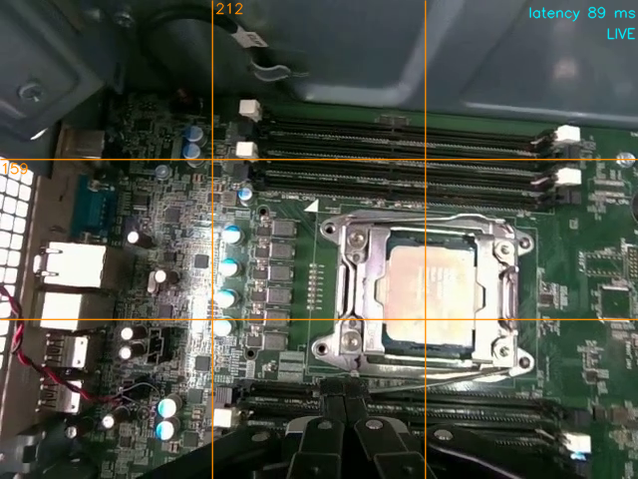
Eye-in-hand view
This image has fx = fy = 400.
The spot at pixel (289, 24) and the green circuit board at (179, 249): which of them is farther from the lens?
green circuit board at (179, 249)
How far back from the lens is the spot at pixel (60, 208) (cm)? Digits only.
16.5
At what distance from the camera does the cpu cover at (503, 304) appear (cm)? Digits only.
18.0
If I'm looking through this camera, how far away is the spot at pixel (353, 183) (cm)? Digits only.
19.0
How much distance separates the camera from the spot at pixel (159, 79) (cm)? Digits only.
18.3
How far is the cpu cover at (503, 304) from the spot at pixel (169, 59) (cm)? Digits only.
18.4
